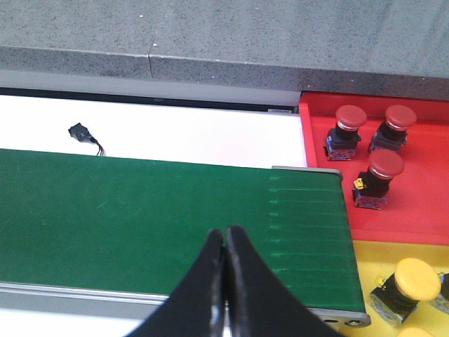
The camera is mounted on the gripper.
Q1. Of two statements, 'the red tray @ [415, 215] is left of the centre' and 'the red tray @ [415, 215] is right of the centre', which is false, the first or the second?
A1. The first

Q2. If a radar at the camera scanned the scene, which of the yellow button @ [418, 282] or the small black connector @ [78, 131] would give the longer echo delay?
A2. The small black connector

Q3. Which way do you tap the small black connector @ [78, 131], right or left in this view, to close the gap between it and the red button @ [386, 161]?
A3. Right

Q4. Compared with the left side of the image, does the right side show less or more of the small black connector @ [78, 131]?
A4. Less

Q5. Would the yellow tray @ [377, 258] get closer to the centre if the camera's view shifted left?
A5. No

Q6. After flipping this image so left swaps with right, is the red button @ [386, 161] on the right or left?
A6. Left

